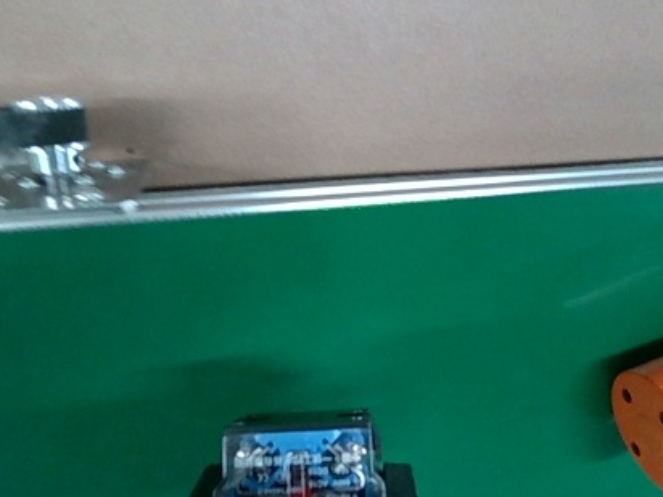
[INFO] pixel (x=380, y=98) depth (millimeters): 241
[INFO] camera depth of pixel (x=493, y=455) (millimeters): 216
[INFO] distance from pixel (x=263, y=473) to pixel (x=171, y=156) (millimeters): 134
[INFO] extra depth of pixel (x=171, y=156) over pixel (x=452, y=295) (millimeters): 36
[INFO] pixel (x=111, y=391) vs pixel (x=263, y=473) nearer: pixel (x=263, y=473)
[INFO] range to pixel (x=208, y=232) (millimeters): 169
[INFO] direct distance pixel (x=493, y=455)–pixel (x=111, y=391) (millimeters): 130
